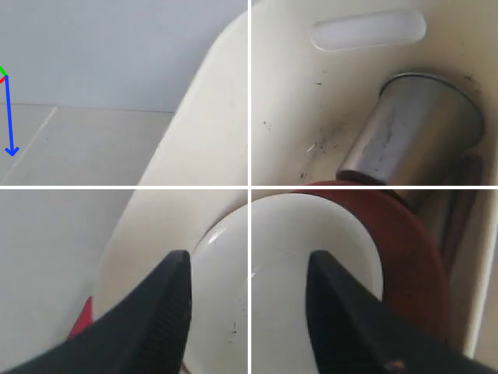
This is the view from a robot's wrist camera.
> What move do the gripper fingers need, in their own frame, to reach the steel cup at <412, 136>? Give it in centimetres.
right by 11.1, then up by 0.6, then forward by 14.8
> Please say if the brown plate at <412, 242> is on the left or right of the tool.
right
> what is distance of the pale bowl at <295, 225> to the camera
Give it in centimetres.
25.9
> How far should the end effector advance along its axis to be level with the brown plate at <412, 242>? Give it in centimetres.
9.4
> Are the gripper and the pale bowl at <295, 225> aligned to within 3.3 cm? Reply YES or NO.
NO
